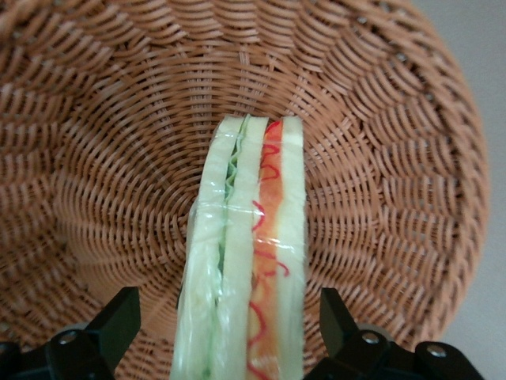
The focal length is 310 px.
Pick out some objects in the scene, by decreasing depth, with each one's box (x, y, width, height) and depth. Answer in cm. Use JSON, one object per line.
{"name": "brown wicker basket", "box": [0, 0, 489, 379], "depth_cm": 18.2}
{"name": "wrapped sandwich", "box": [170, 116, 135, 264], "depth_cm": 11.8}

